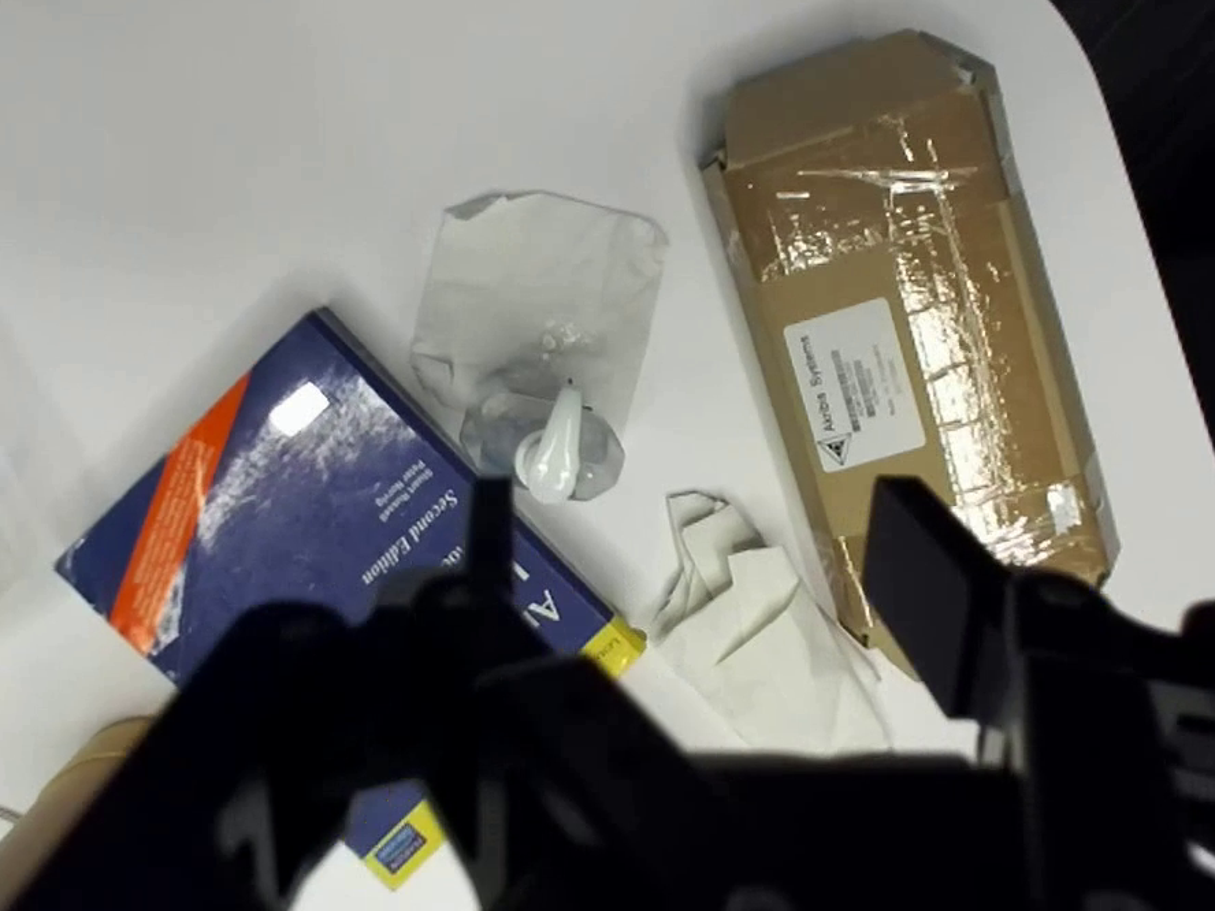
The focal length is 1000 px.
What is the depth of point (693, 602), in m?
0.540
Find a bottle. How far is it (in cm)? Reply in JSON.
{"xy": [537, 441], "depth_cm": 37.8}
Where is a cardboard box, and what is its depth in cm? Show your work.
Position in the image: (859, 174)
Endpoints: (766, 387), (1052, 303)
Size in pixels = √((1052 − 766)² + (387 − 303)²) = 298 px
Real size ≈ 14.1 cm
Depth = focal length × real size / size in pixels = 1000 × 14.1 / 298 = 47.3 cm
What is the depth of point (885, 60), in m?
0.493
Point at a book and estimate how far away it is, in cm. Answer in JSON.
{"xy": [307, 495], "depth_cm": 47.9}
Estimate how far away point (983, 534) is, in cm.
50.6
